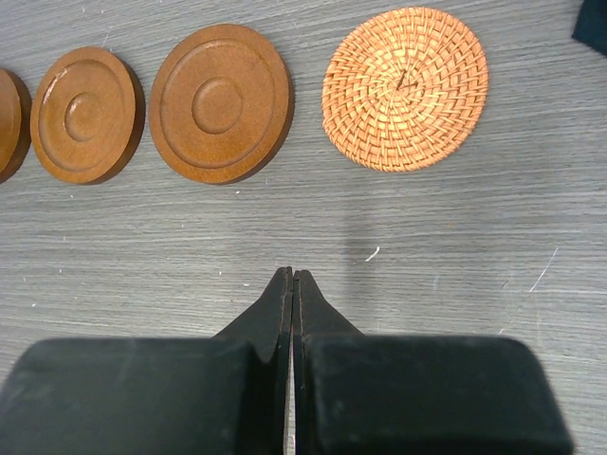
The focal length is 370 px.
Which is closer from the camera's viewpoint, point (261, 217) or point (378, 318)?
point (378, 318)

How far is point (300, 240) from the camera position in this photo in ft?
0.803

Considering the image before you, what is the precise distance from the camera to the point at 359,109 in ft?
0.749

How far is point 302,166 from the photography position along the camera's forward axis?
0.806 feet

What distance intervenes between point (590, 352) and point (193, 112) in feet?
0.919

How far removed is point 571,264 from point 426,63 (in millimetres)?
138

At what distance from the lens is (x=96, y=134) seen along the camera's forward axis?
11.55 inches

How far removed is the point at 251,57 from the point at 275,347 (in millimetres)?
226

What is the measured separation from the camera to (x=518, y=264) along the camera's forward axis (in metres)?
0.205

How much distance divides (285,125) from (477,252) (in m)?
0.140

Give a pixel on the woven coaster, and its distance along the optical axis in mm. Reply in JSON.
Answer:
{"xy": [406, 88], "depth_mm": 220}

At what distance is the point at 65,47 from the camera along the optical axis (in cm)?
31.5

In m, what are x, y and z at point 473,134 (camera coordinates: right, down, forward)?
(0.101, -0.056, 0.214)

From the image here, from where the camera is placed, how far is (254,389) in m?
0.049

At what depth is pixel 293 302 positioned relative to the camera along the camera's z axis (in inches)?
4.16

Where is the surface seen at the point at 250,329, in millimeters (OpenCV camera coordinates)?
(-11, 22, 86)

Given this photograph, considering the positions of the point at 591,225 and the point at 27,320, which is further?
the point at 27,320

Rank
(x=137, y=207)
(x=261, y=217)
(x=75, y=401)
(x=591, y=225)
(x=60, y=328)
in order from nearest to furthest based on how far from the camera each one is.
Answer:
(x=75, y=401)
(x=591, y=225)
(x=261, y=217)
(x=137, y=207)
(x=60, y=328)
